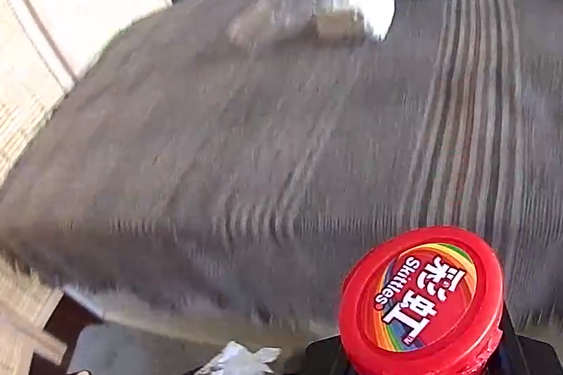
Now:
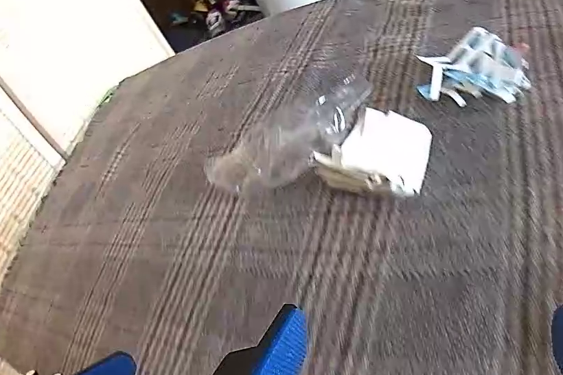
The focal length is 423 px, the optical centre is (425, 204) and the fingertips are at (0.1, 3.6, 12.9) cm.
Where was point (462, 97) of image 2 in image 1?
out of view
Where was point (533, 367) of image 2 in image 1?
[452, 111]
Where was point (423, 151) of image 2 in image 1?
[388, 15]
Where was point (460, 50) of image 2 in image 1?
out of view
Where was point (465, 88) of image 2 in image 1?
out of view
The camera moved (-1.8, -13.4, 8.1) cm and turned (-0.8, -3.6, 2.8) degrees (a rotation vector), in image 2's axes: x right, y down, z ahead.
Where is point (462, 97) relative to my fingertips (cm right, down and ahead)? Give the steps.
In image 1: out of view, so can't triangulate
Estimated depth ~ 29.0 cm
Right of the camera ~ 2.6 cm
Down from the camera ~ -7.5 cm
From the fingertips = (right, down, depth) - fingertips = (2.6, -7.5, 29.0) - (0.1, 3.6, 12.9) = (2.5, -11.1, 16.1) cm
Would closing now pinch that exact spot? no
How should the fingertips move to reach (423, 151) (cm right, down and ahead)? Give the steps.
In image 1: (388, 15)
Lens distortion: too large to triangulate
Estimated depth ~ 25.7 cm
Right of the camera = (x - centre x) * depth / focal length = (423 - 425) * 25.7 / 423 = -0.1 cm
Down from the camera = (y - centre y) * depth / focal length = (151 - 204) * 25.7 / 423 = -3.2 cm
From the fingertips = (right, down, depth) - fingertips = (-0.1, -3.2, 25.7) - (0.1, 3.6, 12.9) = (-0.2, -6.8, 12.8) cm
Would closing now pinch that exact spot? no
